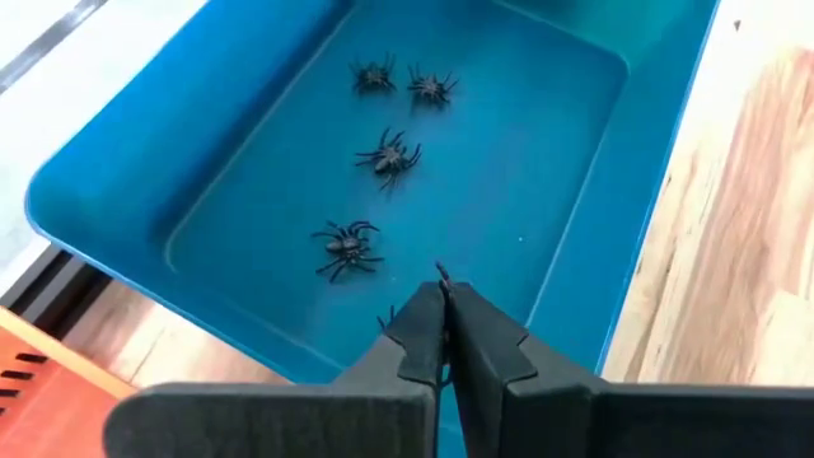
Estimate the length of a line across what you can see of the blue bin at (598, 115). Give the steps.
Real size ≈ 20.4 cm
Opposite edges: (27, 191), (656, 191)
Size in pixels = 656 - 27 = 629 px
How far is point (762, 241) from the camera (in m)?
0.20
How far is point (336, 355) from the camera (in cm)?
17.1
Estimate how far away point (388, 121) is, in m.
0.21
